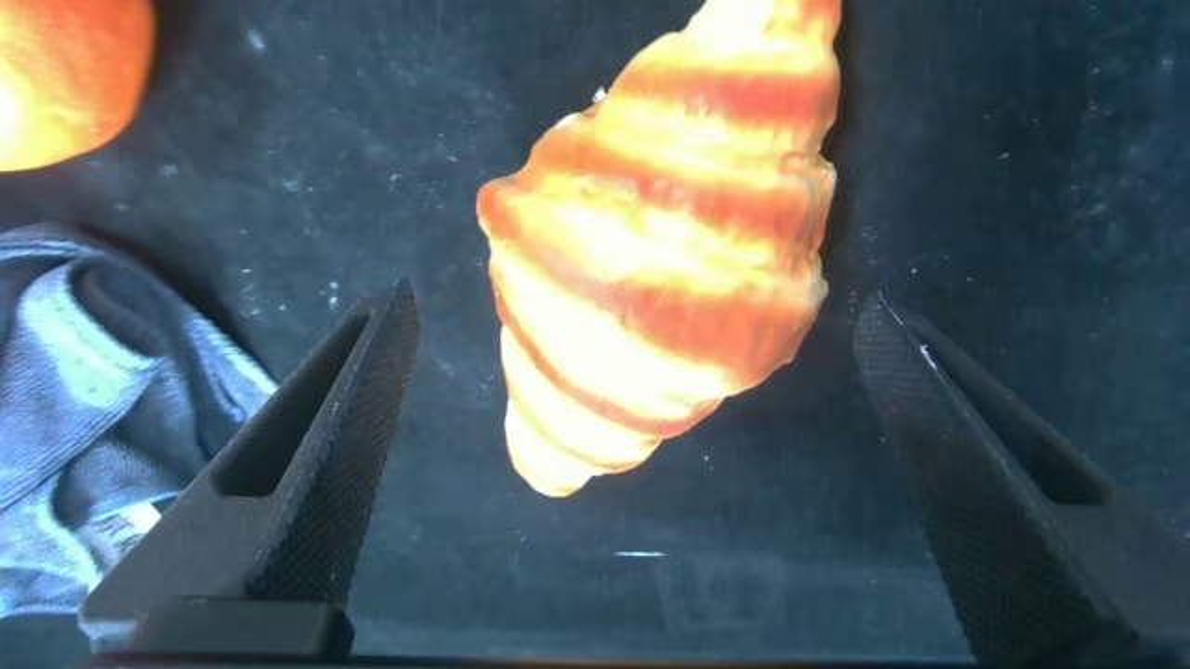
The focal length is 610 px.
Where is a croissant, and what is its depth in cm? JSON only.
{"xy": [664, 242], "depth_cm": 12.2}
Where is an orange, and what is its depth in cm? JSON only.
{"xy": [54, 75], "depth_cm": 12.2}
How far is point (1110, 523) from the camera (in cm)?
7.4
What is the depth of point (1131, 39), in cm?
12.5
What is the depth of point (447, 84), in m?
0.15
